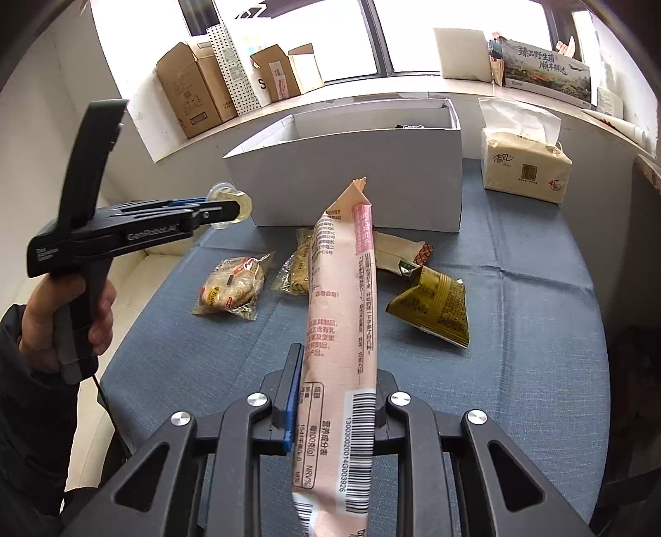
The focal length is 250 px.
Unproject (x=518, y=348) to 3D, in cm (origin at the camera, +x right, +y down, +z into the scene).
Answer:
(15.5, 5.0, 15.7)

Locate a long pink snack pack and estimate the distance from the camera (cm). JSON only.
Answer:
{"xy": [343, 314], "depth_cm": 9.8}

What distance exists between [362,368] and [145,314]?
36.5cm

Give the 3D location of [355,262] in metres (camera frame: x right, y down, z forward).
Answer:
(0.013, -0.010, 0.112)

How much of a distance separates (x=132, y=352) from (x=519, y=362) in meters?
0.433

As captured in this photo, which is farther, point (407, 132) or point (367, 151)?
point (367, 151)

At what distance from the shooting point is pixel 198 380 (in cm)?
21.7

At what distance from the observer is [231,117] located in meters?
0.721

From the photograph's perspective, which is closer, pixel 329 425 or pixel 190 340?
pixel 329 425

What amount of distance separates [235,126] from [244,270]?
0.465 m

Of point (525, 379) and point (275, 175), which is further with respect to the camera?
point (275, 175)

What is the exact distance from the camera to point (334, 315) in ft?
0.323

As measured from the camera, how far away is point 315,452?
6.8 centimetres

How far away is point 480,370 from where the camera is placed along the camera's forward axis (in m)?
0.158

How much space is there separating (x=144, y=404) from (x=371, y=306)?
0.276m

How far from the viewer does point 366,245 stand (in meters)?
0.116

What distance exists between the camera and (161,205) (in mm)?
195

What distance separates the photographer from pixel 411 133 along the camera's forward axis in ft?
0.634
